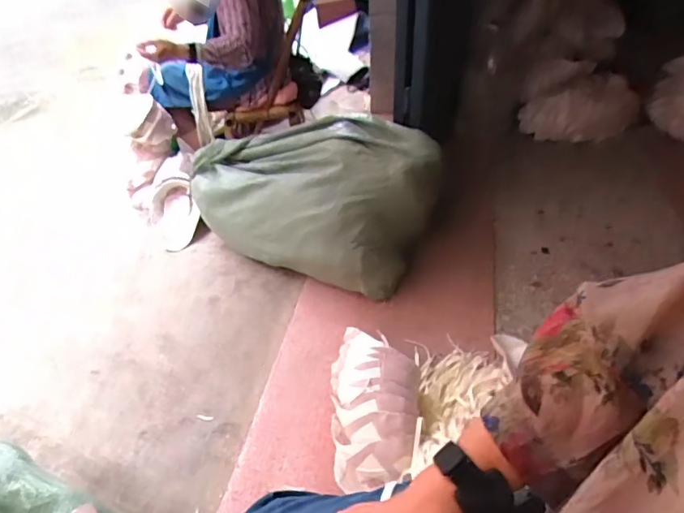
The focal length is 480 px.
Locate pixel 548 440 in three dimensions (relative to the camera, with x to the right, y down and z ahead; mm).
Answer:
(138, 123, 333)

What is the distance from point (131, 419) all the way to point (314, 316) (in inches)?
19.80

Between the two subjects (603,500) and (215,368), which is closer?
(603,500)

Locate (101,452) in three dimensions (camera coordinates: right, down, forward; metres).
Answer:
(-0.533, 0.433, 1.034)

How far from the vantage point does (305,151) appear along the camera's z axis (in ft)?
4.338

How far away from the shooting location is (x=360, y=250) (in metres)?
1.219

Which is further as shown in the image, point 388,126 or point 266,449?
point 388,126

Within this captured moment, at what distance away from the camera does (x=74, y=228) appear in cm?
176.7

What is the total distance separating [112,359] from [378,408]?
0.745m

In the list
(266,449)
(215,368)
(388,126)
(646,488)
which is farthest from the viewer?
(388,126)

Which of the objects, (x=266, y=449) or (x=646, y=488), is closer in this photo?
(x=646, y=488)

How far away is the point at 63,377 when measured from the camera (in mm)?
1220

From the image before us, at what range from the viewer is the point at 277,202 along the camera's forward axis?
1.275 meters

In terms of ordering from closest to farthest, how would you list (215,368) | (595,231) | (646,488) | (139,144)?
(646,488) < (215,368) < (595,231) < (139,144)

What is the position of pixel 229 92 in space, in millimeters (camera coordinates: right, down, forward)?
(-403, -582, 1692)

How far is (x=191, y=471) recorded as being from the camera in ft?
3.215

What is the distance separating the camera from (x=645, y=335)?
11.94 inches

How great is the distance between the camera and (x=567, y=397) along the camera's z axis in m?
0.335

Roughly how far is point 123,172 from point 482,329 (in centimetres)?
138.1

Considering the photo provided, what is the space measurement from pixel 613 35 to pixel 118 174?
2284 mm

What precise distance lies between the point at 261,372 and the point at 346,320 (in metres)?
0.253

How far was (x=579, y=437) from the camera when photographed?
0.327m

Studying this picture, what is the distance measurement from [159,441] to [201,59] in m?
1.133
